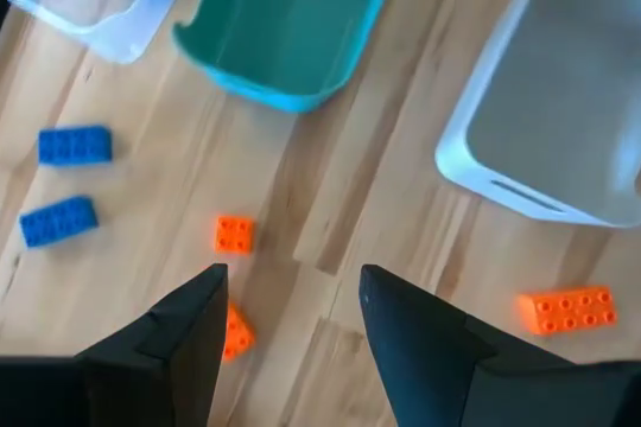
To line the gripper up with the orange block at pixel (578,308) in its own frame, it must move 132 mm down.
Compared with the jaws, the orange block at pixel (578,308) is off to the right.
In the wrist camera frame, the gripper points at the teal bin at pixel (278,48) by going up.
The Euclidean distance from the gripper fingertips to the orange-red block at pixel (233,225) is 236 mm.
Straight-line range from the fingertips to the blue brick at pixel (54,223): 320 mm.
The gripper's remaining advance to be level with the teal bin at pixel (278,48) is 300 mm.
